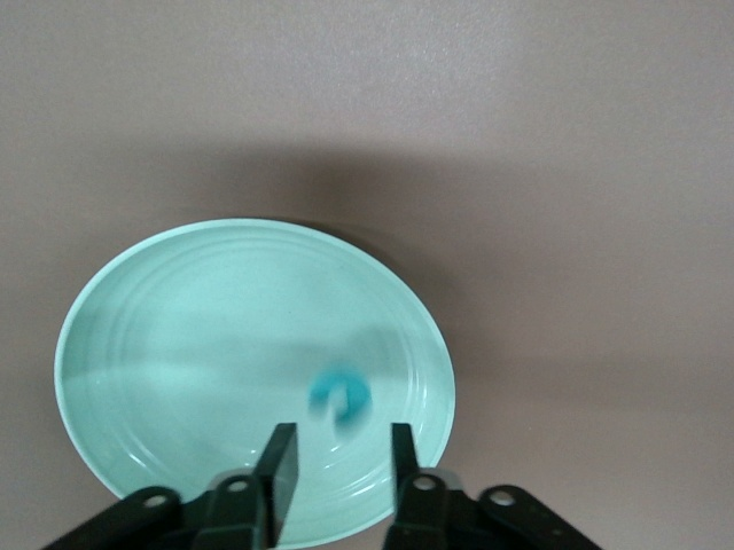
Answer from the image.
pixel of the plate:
(172, 344)
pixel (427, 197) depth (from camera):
215 mm
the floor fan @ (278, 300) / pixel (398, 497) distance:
not found
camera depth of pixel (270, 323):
232 mm
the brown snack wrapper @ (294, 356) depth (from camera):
no brown snack wrapper in view
